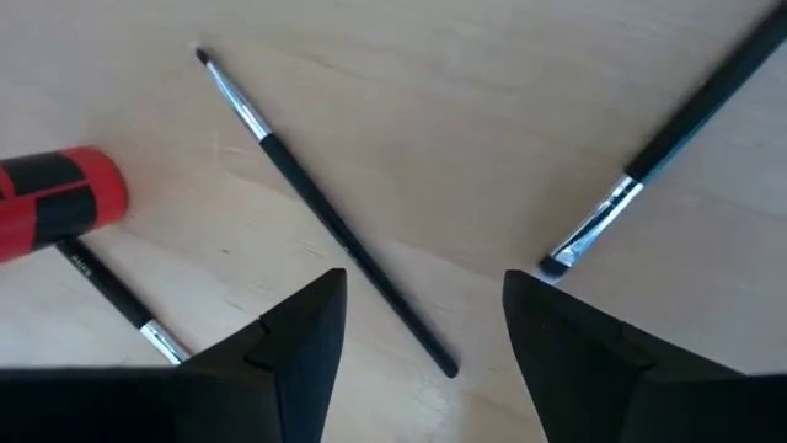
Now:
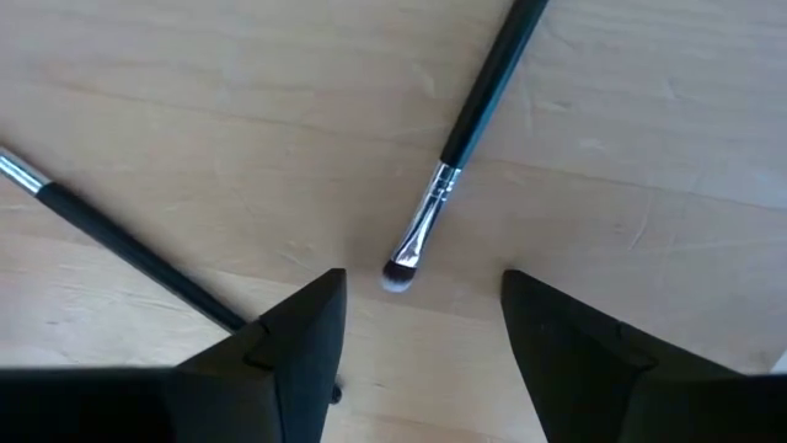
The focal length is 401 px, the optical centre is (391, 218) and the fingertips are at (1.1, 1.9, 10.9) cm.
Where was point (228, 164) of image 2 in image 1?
[419, 143]
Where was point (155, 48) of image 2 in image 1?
[395, 39]
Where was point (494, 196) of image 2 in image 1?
[669, 215]
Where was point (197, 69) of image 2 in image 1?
[424, 60]
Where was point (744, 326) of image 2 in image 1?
out of view
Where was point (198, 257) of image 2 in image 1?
[370, 220]
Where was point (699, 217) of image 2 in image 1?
out of view
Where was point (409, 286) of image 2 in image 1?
[559, 281]
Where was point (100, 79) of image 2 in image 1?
[338, 56]
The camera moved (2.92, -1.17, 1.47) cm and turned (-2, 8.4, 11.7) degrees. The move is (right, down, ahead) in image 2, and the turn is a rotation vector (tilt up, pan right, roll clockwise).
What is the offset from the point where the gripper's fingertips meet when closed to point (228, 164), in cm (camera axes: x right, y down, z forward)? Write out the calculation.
Same point in image 1: (419, 143)
Lens distortion: small
Without the rotation = (419, 143) rotated by (2, -8.4, -11.7) degrees = (343, 130)
Parallax in x = 343 − 228 = 115 px
Pixels from centre = 343 − 391 = -48 px
Depth = (focal length × move right − pixels from centre × move ahead) ÷ parallax = (401 × 2.92 − (-48) × 1.47) ÷ 115 = (1170.92 − (-70.56)) ÷ 115 = 1241.48 ÷ 115 = 10.8 cm
Right of the camera = (x − centre x) × depth ÷ focal length = (228 − 391) × 10.8 ÷ 401 = -4.4 cm
Down from the camera = (y − centre y) × depth ÷ focal length = (164 − 218) × 10.8 ÷ 401 = -1.5 cm
From the fingertips = (right, down, depth) − fingertips = (-4.4, -1.5, 10.8) − (1.1, 1.9, 10.9) = (-5.5, -3.4, -0.1) cm
Is that point where the fingertips would close? no
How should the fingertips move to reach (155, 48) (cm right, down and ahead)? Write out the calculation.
Same point in image 1: (395, 39)
Lens distortion: small
Without the rotation = (395, 39) rotated by (2, -8.4, -11.7) degrees = (297, 28)
Parallax in x = 297 − 155 = 142 px
Pixels from centre = 297 − 391 = -94 px
Depth = (focal length × move right − pixels from centre × move ahead) ÷ parallax = (401 × 2.92 − (-94) × 1.47) ÷ 142 = (1170.92 − (-138.18)) ÷ 142 = 1309.1 ÷ 142 = 9.2 cm
Right of the camera = (x − centre x) × depth ÷ focal length = (155 − 391) × 9.2 ÷ 401 = -5.4 cm
Down from the camera = (y − centre y) × depth ÷ focal length = (48 − 218) × 9.2 ÷ 401 = -3.9 cm
From the fingertips = (right, down, depth) − fingertips = (-5.4, -3.9, 9.2) − (1.1, 1.9, 10.9) = (-6.5, -5.8, -1.7) cm
Is that point where the fingertips would close? no
